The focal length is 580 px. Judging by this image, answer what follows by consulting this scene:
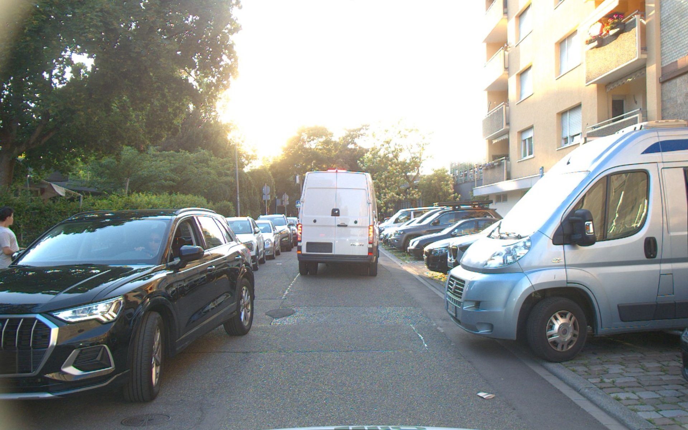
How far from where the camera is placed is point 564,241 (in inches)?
244

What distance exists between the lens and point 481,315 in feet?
20.9

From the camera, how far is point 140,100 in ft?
59.7

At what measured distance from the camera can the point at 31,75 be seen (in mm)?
13219

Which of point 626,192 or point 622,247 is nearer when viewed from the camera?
point 622,247

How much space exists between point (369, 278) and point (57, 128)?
11.2m

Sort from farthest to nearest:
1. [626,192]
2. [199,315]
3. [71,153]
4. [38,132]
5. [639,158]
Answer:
[71,153]
[38,132]
[626,192]
[639,158]
[199,315]

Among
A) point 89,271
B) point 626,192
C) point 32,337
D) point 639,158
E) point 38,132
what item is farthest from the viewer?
point 38,132

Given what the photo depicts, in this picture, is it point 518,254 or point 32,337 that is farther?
point 518,254

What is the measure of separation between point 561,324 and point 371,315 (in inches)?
142

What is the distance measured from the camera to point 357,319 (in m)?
8.71

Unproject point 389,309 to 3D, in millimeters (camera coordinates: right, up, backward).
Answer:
(674, -1568, -9706)

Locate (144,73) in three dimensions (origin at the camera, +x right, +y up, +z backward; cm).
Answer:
(-546, 350, -1544)

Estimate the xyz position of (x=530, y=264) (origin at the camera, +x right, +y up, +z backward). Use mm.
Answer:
(1954, -551, -6233)

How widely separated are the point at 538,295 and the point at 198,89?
13.6m

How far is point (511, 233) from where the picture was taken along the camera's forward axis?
700cm

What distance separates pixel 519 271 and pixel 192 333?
3470mm

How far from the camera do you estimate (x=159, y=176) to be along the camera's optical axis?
3088cm

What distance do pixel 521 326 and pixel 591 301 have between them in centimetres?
92

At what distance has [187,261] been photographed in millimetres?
5622

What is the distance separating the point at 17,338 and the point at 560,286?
5052 millimetres

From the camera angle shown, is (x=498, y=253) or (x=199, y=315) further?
(x=498, y=253)

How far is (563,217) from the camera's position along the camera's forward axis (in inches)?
246
